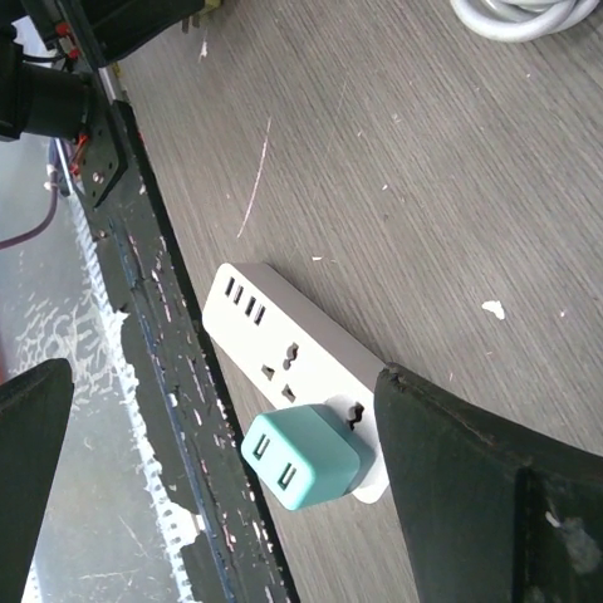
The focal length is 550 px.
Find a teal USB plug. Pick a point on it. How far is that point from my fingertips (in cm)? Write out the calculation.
Where the fingertips would meet: at (218, 374), depth ≈ 14.9 cm
Teal USB plug: at (300, 449), depth ≈ 22.7 cm
Forward = object depth − fingertip depth = 22.7 − 14.9 = 7.8 cm
Right of the fingertips ≈ 3.3 cm
Down from the fingertips ≈ 4.1 cm
Distance = √(forward² + right² + down²) = √(7.8² + 3.3² + 4.1²) = 9.4 cm
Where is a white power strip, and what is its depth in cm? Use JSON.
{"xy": [308, 364], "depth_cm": 28.0}
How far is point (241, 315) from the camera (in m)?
0.320
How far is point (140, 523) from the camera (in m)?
0.477
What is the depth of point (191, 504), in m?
0.411
